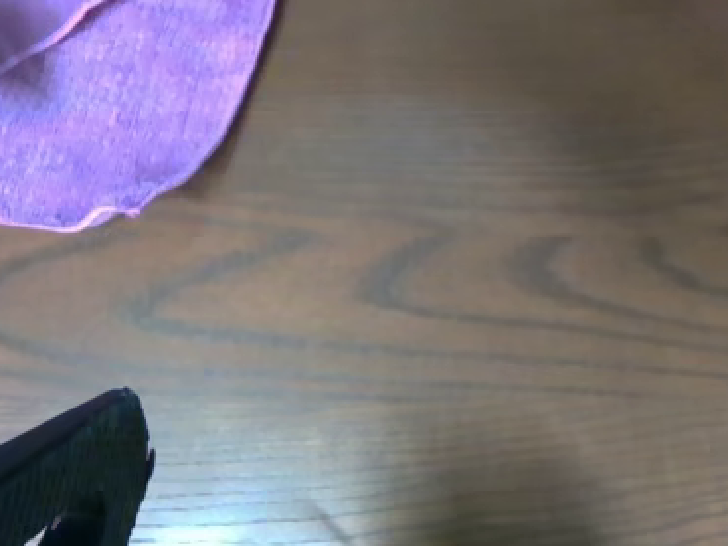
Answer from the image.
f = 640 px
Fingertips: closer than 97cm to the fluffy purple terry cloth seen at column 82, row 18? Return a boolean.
true
